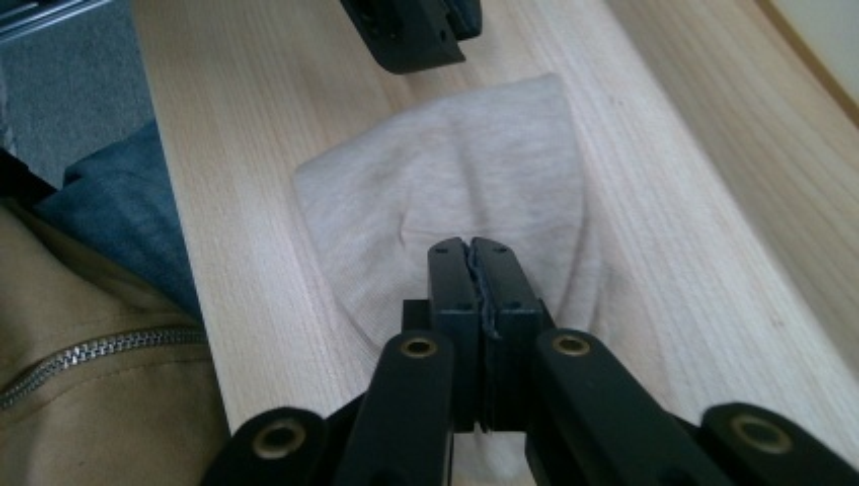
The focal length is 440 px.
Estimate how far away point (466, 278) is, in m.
0.08
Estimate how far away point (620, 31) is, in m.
0.15
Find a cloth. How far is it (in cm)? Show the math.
Location: (462, 169)
Edges: (318, 256), (584, 198)
Apparent size = √((584 − 318)² + (256 − 198)²) = 272 px
True size ≈ 8.7 cm
Depth = focal length × true size / apparent size = 440 × 8.7 / 272 = 14.1 cm
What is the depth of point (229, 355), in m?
0.14
